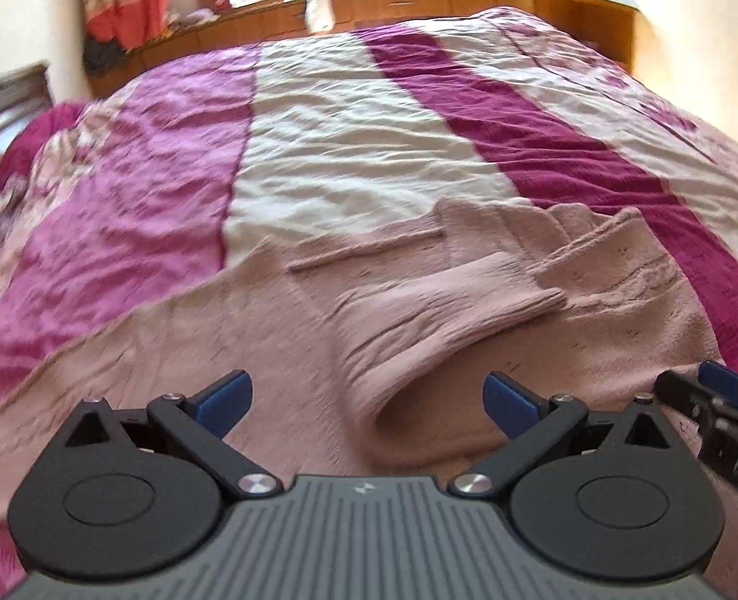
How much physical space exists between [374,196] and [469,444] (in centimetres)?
24.5

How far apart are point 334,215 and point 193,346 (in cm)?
17.1

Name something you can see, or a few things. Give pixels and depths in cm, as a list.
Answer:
- dusty-pink knitted sweater [279, 335]: 23.3 cm

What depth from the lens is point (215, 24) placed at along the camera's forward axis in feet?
4.989

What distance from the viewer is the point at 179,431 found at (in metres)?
0.074

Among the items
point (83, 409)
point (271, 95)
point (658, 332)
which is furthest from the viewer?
point (271, 95)

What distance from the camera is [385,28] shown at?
35.13 inches

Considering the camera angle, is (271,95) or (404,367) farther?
(271,95)

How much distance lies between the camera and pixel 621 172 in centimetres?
31.4

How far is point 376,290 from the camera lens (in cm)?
23.3

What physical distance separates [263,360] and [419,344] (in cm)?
10.2

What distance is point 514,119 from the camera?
44.2cm

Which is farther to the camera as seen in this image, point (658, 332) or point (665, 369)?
point (658, 332)

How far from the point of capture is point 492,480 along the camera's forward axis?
6.1 centimetres

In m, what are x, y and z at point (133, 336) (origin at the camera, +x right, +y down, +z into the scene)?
(-0.181, 0.029, 0.240)

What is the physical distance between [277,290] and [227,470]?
0.677 ft

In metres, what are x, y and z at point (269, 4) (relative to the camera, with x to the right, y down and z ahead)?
(-0.577, -1.704, 1.551)

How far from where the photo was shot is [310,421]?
0.619 feet
